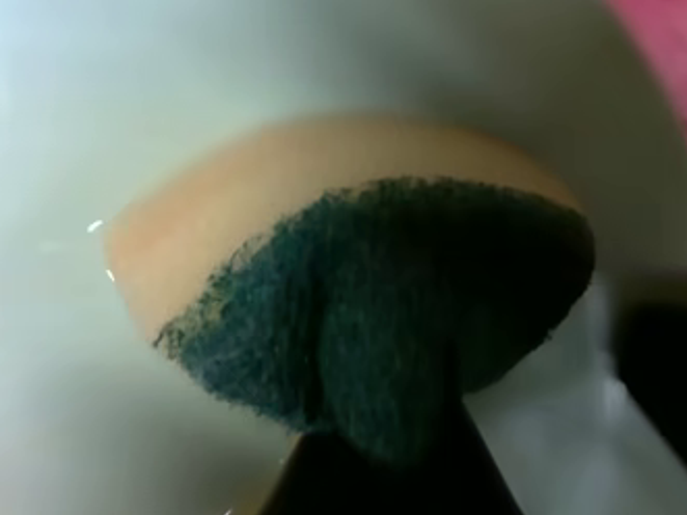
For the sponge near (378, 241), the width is 5 centimeters.
